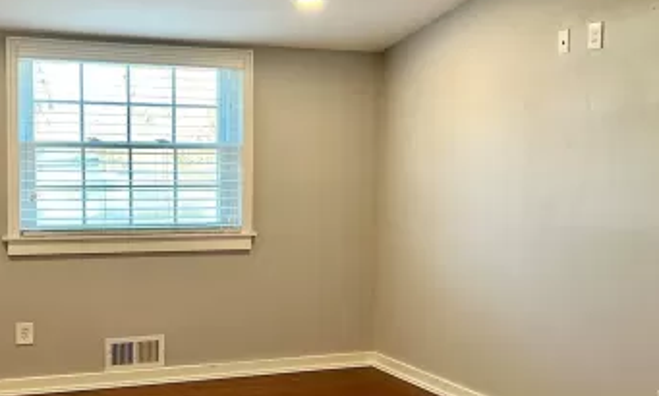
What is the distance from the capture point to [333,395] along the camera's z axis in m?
4.71

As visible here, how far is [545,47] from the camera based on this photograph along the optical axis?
12.7 ft

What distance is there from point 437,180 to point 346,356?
1422 millimetres

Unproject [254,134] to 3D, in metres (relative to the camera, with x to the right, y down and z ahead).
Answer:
(-0.47, -0.39, 5.22)

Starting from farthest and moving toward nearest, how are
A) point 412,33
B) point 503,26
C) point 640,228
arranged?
point 412,33
point 503,26
point 640,228

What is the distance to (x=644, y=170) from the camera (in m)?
3.30

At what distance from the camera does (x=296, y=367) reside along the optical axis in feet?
17.6

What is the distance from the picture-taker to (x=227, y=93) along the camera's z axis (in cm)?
521

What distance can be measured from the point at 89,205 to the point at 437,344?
216cm

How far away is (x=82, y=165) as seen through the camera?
4.87 metres

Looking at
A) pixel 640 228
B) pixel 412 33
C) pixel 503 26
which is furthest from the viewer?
pixel 412 33

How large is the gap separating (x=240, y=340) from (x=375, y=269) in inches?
39.4

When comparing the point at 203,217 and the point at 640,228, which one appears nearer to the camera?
the point at 640,228

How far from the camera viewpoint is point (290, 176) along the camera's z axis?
17.5 ft

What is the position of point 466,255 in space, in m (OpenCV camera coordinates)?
(0.73, 0.31, 4.50)

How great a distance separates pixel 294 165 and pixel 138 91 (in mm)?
1061

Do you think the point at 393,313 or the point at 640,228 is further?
the point at 393,313

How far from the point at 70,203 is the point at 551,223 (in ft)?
8.88

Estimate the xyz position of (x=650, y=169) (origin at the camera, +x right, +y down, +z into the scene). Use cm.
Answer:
(124, -11, 328)

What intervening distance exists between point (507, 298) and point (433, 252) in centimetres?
76

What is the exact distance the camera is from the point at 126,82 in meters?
4.98

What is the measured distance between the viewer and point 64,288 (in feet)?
15.9

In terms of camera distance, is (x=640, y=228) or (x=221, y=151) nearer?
(x=640, y=228)
